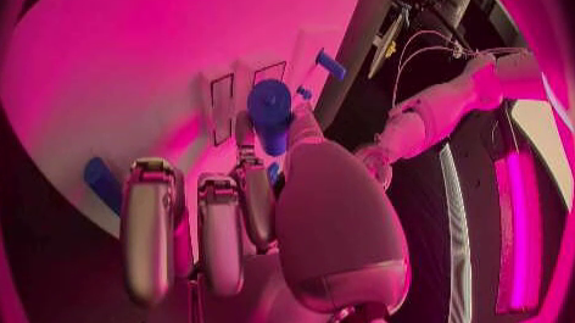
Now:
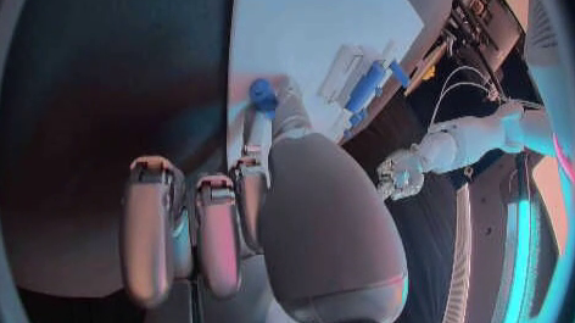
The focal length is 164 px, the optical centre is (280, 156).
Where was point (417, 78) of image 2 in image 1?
[378, 57]
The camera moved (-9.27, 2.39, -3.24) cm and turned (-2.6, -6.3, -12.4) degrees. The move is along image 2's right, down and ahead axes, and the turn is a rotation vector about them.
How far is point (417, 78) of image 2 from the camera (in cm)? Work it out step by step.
Match in image 1: (378, 57)
Lens distortion: too large to triangulate
Estimated depth ≈ 119.0 cm
